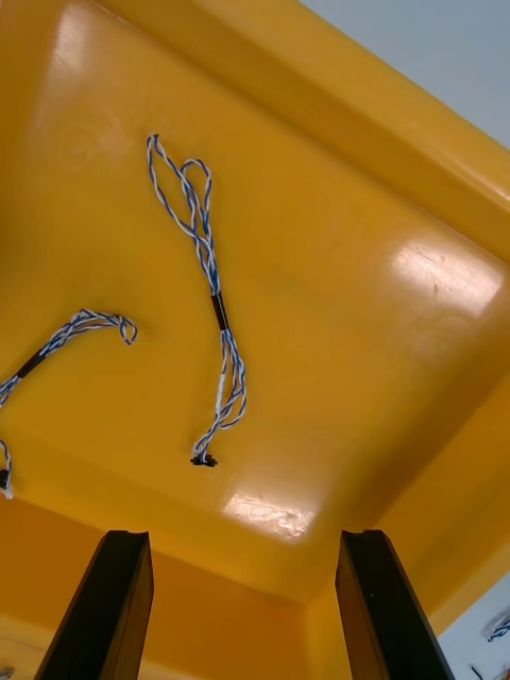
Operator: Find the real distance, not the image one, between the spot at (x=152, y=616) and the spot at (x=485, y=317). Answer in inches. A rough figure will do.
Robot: Around 10 inches, point to point.
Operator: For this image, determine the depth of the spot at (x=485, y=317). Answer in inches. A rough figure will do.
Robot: Estimated at 9 inches.
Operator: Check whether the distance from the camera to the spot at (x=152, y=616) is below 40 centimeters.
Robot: Yes.
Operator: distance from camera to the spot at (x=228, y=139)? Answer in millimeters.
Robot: 191 millimeters from the camera.
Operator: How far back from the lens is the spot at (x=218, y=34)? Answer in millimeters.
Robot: I'd estimate 133 millimeters.
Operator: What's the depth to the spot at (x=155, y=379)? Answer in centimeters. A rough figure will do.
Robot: About 23 centimeters from the camera.
